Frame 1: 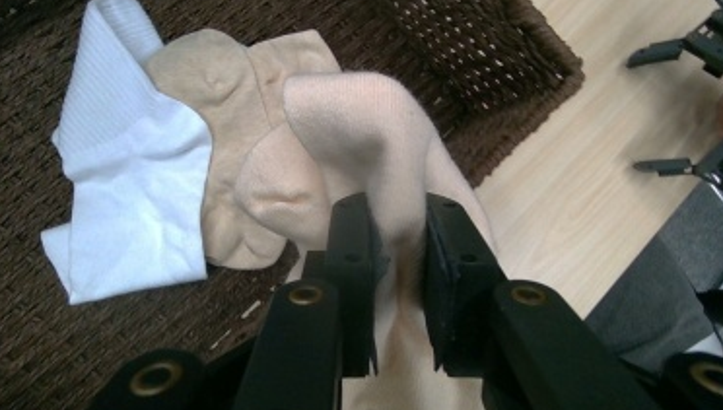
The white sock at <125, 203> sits 25.9 cm from the camera.
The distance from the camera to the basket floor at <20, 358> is 25.0 cm.
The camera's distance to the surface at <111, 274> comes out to 25.4 cm.
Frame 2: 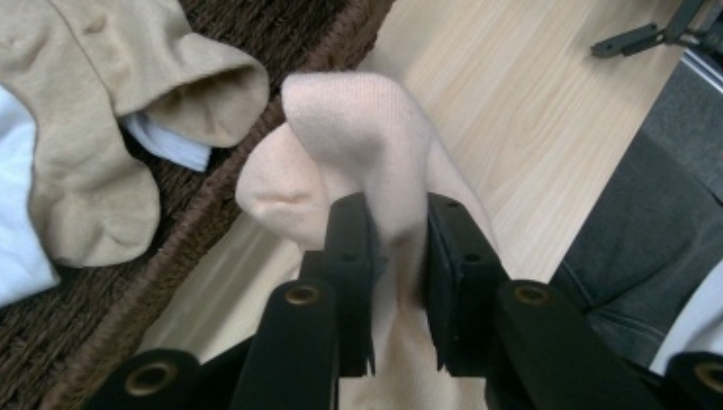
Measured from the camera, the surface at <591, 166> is 31.0 cm away.
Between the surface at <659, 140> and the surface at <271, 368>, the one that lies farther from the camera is the surface at <659, 140>.
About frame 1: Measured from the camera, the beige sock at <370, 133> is 9.0 cm away.
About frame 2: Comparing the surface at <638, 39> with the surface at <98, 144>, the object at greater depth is the surface at <638, 39>.
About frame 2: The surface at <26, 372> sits 21.8 cm from the camera.
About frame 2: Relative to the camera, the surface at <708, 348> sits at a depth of 37.4 cm.
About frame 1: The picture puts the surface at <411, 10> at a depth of 29.4 cm.
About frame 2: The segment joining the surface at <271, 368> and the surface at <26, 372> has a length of 24.1 cm.
